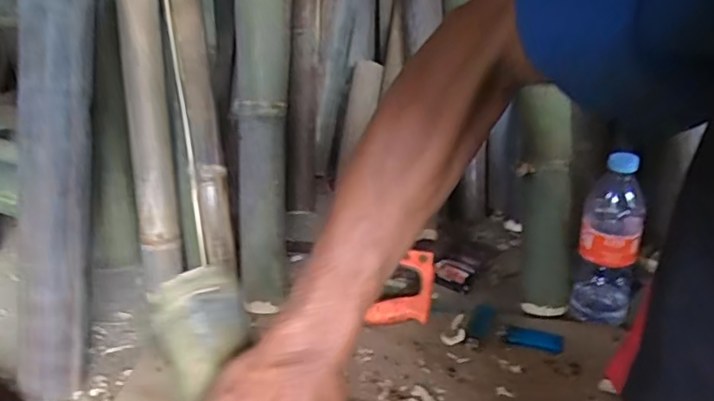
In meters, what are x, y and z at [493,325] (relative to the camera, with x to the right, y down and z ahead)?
(0.179, 0.164, 0.730)

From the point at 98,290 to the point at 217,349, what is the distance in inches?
21.25

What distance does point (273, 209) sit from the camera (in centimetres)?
75.4

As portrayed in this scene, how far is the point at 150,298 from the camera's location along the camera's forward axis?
2.587 feet

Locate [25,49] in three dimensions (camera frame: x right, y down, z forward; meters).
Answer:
(-0.337, -0.154, 0.566)

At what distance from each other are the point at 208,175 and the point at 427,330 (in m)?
0.357

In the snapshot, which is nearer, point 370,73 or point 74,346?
point 74,346

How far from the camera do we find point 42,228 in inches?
24.16

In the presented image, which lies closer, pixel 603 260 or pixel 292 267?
pixel 603 260

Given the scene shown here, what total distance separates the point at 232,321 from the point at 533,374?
41.8 cm

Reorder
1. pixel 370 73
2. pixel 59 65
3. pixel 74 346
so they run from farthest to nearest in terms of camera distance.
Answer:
pixel 370 73
pixel 74 346
pixel 59 65

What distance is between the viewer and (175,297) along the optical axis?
16.21 inches

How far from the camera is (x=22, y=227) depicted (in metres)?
0.615

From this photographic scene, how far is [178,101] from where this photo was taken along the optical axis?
0.786 m

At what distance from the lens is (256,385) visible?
1.106 ft

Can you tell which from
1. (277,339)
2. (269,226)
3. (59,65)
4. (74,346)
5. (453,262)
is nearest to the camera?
(277,339)

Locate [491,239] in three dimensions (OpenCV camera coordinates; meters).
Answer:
(0.227, 0.066, 0.939)

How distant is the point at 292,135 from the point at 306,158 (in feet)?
0.198

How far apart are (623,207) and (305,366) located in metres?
0.484

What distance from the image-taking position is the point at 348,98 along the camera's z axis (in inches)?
41.75

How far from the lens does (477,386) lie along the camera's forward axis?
0.653 meters

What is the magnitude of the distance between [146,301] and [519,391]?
0.516 meters

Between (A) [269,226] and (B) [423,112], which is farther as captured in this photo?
(A) [269,226]
